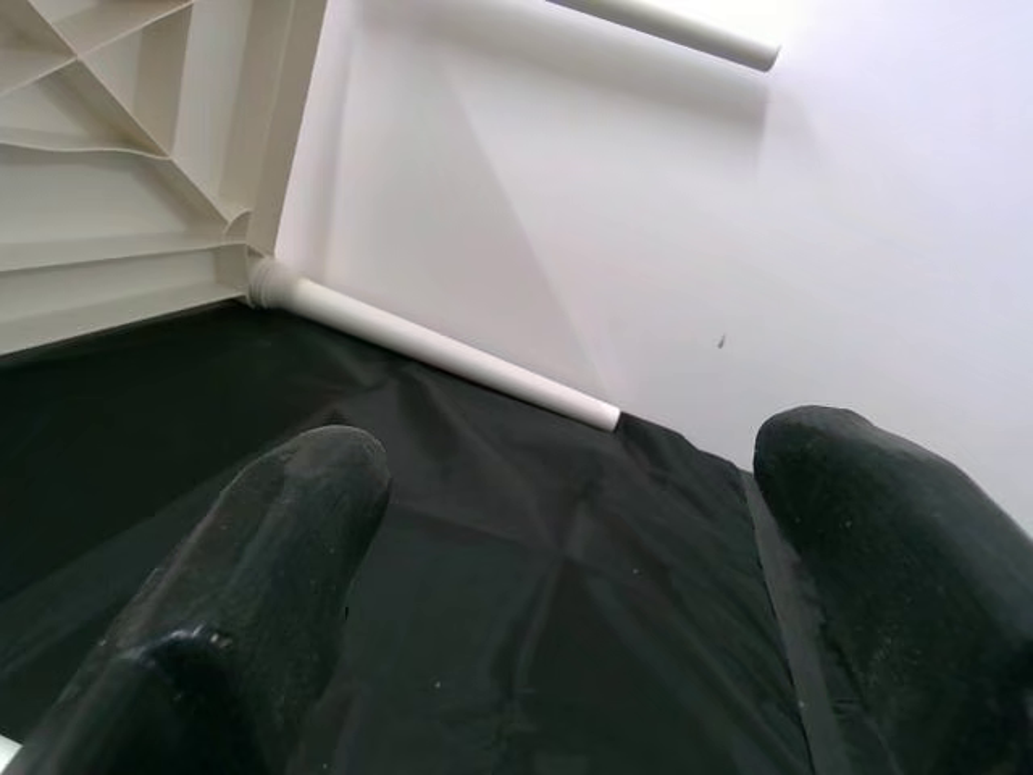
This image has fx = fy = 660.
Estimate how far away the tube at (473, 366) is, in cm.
61.3
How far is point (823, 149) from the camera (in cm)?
54.0
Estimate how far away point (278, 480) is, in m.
0.073
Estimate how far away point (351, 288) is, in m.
0.664
